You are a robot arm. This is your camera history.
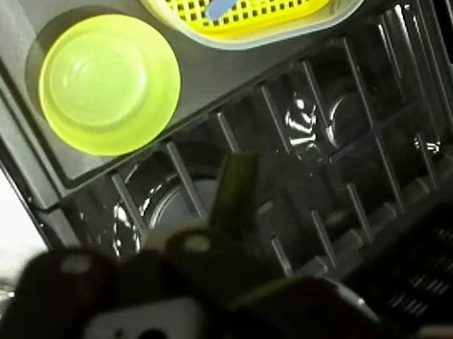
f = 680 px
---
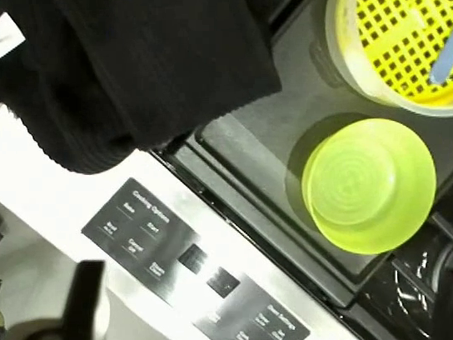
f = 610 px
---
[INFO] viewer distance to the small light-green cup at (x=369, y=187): 58 cm
